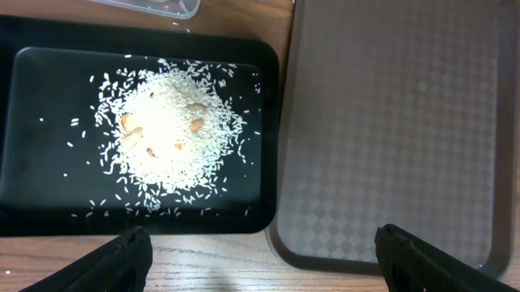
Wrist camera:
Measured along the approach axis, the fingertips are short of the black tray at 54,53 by 8.1 inches.
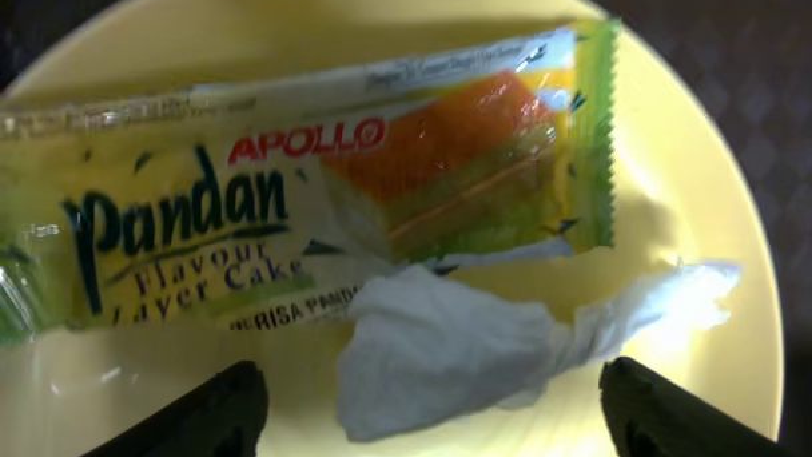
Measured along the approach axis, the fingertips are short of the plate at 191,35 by 1.0 inches.
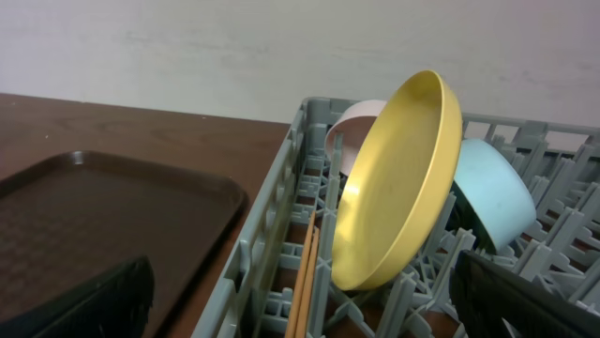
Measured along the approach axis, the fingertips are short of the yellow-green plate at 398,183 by 6.7 inches.
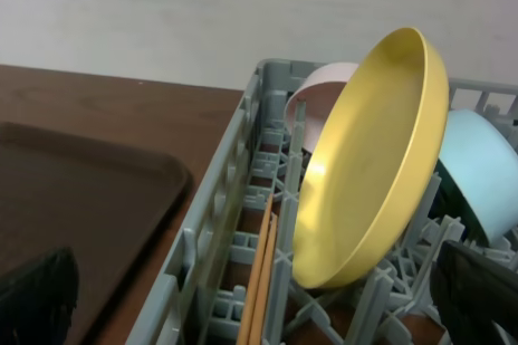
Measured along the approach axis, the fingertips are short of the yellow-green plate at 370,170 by 6.5 inches.
